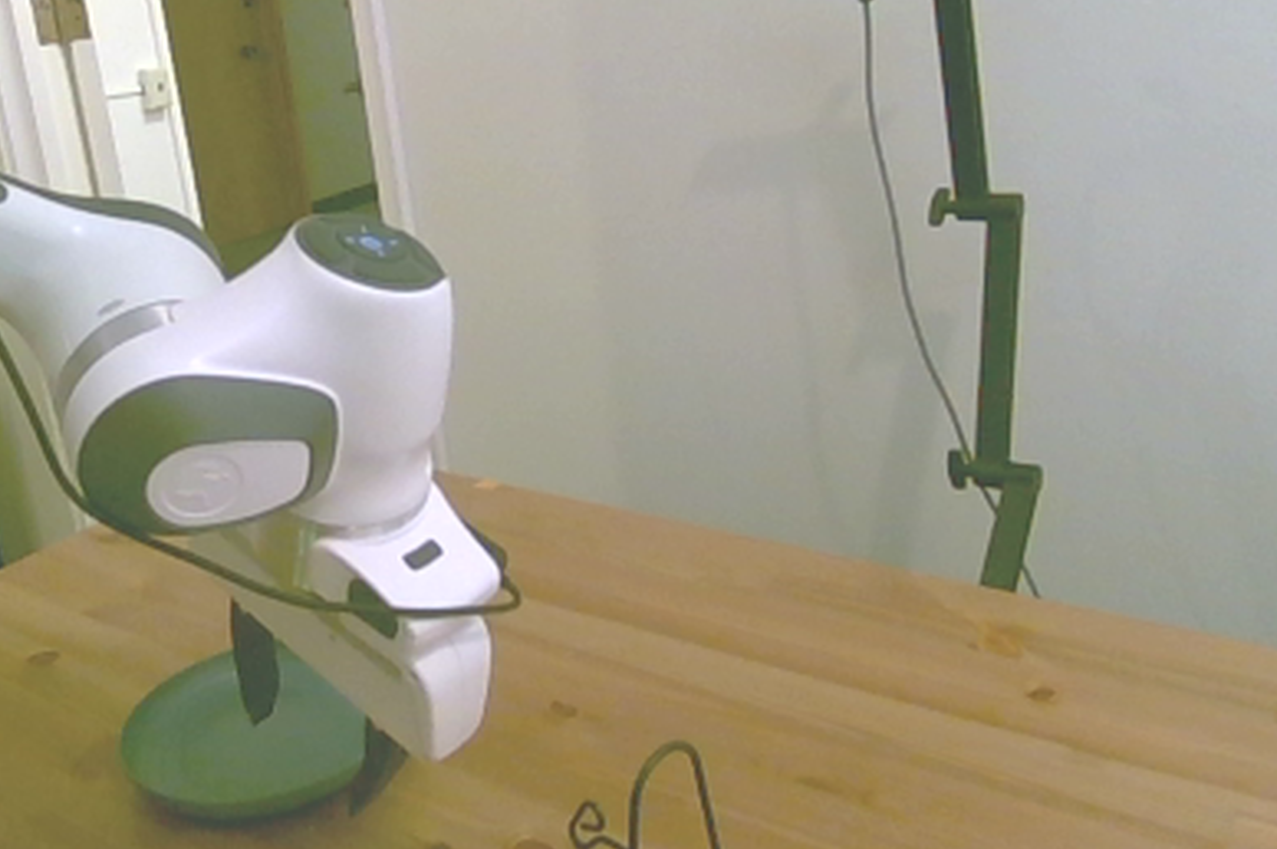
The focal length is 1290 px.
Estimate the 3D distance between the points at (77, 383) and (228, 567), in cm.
20.7
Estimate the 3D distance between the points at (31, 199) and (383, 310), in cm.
17.4
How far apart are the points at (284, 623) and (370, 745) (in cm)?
7.8
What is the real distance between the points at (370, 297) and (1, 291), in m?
0.18
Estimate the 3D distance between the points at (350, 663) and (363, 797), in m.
0.10
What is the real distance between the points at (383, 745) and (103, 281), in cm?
28.6
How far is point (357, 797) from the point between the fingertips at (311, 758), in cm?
5.3
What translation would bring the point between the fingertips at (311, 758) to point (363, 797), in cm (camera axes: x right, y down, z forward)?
3.5, 0.5, -4.7
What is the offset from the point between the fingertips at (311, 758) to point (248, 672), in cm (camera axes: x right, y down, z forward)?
-3.6, -5.1, -0.3
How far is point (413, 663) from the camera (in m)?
0.61
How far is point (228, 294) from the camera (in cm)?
55.0
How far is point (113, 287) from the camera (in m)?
0.57
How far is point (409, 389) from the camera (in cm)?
57.2
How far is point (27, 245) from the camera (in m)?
0.58
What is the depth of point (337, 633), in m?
0.66
